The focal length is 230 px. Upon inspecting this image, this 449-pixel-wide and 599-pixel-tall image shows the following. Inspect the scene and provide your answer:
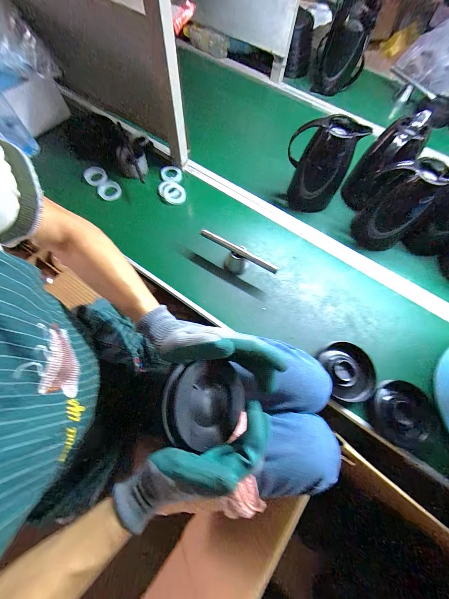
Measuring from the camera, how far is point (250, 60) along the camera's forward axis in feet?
3.097

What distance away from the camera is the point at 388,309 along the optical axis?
567 millimetres

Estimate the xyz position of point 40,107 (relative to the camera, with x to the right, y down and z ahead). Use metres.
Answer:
(-0.485, -0.505, 0.613)

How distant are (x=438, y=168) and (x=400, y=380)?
1.508 feet

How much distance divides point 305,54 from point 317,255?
832mm

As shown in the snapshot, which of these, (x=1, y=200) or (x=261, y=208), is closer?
(x=1, y=200)

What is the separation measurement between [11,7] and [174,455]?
1.088 meters

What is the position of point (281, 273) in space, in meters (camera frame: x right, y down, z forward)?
(0.146, -0.066, 0.592)

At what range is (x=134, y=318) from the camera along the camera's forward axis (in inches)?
13.04

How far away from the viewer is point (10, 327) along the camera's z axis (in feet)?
0.662

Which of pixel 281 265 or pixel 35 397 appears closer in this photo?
pixel 35 397

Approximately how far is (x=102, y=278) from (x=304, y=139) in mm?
559

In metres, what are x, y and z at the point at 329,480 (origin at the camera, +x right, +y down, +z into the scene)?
(0.147, 0.253, 0.326)

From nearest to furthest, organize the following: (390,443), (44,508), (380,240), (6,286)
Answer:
(6,286)
(44,508)
(390,443)
(380,240)

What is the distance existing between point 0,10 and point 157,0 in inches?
22.18

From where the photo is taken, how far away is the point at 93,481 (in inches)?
13.10

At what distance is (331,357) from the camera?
1.697ft

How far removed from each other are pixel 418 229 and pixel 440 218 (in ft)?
0.148

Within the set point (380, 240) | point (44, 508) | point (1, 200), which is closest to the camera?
point (1, 200)

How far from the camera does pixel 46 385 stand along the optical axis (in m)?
0.250

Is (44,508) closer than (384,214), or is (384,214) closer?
(44,508)

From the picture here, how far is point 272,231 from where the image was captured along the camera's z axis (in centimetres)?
64.5

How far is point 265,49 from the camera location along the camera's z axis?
80.4 cm
